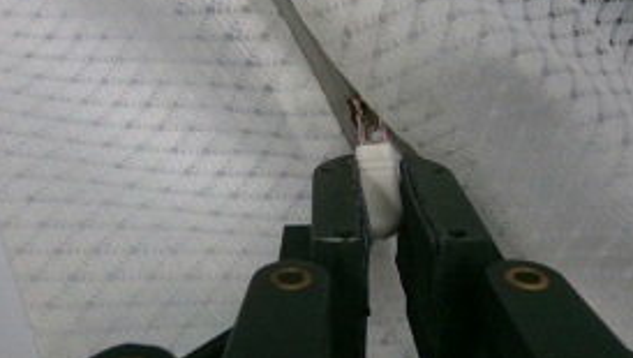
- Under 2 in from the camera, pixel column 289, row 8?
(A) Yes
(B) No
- (B)
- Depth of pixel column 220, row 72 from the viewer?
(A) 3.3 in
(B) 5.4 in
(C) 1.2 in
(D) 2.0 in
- (B)
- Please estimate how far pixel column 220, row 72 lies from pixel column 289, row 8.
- 1.1 in
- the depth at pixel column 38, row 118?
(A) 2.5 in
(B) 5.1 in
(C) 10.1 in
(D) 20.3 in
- (B)
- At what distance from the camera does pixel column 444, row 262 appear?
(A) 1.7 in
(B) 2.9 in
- (B)
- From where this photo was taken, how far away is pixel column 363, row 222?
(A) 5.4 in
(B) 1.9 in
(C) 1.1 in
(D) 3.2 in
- (D)
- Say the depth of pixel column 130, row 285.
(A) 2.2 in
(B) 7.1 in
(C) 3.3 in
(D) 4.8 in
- (D)
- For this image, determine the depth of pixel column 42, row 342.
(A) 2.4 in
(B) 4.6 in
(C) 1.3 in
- (B)
